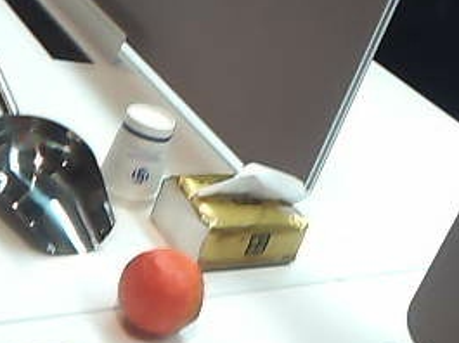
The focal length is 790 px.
Q: To make space for a caption beside the white jar seen at x=132, y=163, away from the metal scoop seen at x=40, y=175, should the image be padded on the left or right edge?
A: right
Q: Suppose a fan blew on the metal scoop seen at x=40, y=175 from the side that faces the centre of the picture. Which way would it get pushed, left or right?
A: left
Q: With pixel columns counted from the left edge, is the white jar seen at x=132, y=163's column minus the centre column positive or negative?
A: negative
